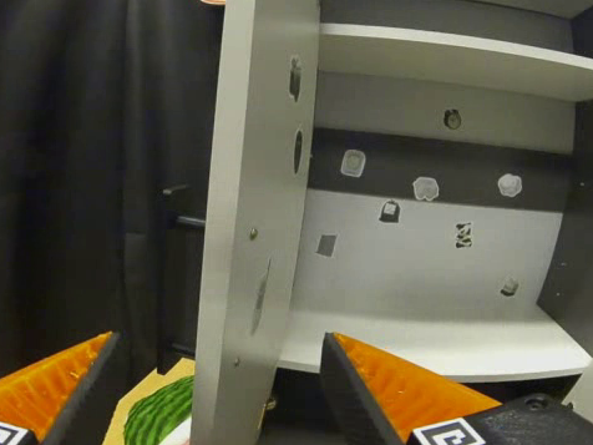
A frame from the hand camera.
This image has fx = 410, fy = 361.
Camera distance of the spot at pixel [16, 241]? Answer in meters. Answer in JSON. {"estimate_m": 0.494}
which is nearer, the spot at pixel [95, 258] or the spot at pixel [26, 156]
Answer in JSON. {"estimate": "spot at pixel [26, 156]"}
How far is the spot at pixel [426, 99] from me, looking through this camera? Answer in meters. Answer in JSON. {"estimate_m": 0.545}
